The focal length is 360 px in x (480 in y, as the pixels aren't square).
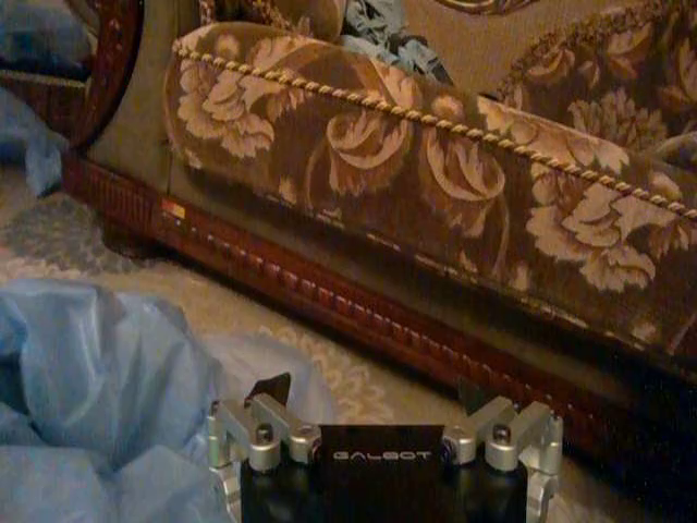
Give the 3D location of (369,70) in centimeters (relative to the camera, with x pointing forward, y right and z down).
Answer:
(58.6, 3.0, -24.6)

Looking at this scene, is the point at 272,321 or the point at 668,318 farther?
the point at 272,321

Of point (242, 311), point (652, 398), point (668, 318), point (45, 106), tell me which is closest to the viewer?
point (668, 318)

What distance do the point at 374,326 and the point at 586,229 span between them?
387 mm

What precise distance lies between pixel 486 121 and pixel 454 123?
50 millimetres

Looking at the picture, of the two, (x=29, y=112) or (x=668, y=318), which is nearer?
(x=668, y=318)

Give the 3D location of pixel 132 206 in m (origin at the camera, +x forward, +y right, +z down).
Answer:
(0.798, -0.498, -0.106)

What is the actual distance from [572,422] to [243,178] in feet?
2.309

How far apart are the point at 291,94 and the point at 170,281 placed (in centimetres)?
49.3

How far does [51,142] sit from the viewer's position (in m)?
1.014

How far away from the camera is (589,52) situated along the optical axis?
1.017m

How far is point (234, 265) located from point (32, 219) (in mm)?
561

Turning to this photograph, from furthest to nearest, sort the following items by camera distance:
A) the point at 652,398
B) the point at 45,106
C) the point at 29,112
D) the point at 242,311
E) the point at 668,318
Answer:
the point at 45,106 → the point at 29,112 → the point at 242,311 → the point at 652,398 → the point at 668,318

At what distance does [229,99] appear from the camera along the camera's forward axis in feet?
1.986

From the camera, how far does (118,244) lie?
87.2cm

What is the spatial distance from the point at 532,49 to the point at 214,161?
0.970 meters

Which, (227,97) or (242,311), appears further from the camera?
(242,311)

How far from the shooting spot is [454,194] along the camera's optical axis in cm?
54.9

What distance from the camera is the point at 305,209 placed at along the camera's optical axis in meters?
0.616

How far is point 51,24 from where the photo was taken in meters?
1.098

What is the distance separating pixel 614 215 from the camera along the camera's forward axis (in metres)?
0.512

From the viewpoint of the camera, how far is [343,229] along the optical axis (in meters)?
0.613

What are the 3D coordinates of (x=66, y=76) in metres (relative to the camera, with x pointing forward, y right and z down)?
(1.169, -0.949, -0.479)
